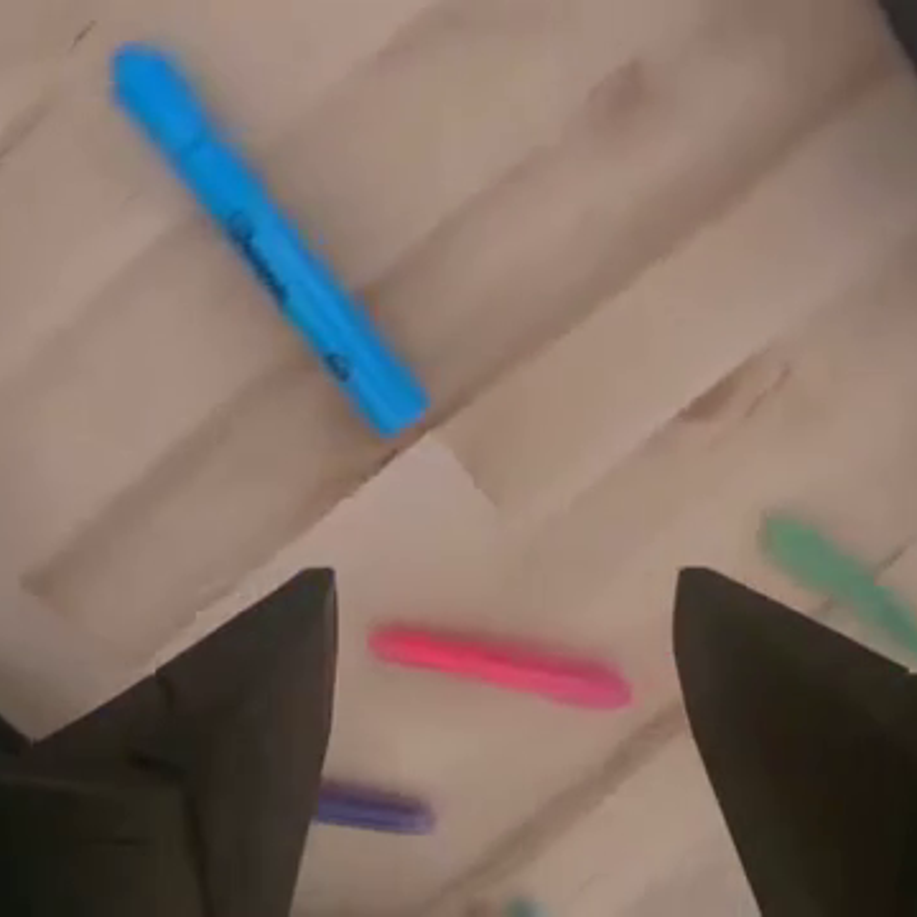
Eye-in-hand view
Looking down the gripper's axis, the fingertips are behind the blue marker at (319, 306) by 12.8cm.
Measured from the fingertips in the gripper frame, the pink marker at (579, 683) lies 3.7cm to the right, 10.9cm down and 13.5cm forward.
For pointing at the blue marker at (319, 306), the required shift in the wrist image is up.
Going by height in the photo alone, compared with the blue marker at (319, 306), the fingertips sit lower.
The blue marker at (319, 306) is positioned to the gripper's left.
